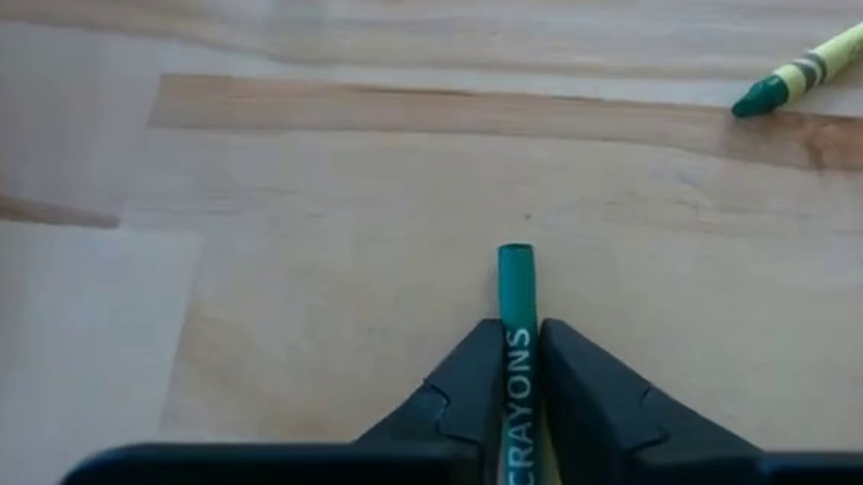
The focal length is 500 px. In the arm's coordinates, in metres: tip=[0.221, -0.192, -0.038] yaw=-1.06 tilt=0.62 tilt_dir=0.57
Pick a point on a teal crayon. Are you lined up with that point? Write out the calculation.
Teal crayon: at (517, 288)
Spot straight below the gripper: (527, 346)
Offset right in the picture ≈ -0.003 m
Offset up in the picture ≈ 0.006 m
Picture right, in the arm's axes = (cos(yaw), sin(yaw)) = (cos(-1.06), sin(-1.06)) = (0.489, -0.872)
Picture up, in the arm's axes = (-sin(yaw), cos(yaw)) = (0.872, 0.489)
Move = offset right · picture right + offset up · picture up = -0.003 · (0.489, -0.872) + 0.006 · (0.872, 0.489) = (0.004, 0.006) m
New position = tip + move = (0.221, -0.192) + (0.004, 0.006) = (0.225, -0.186) m
Length of the move = √(0.004² + 0.006²) = 0.007 m
Lined up (within 0.02 m)? 0.007 < 0.02, so yes
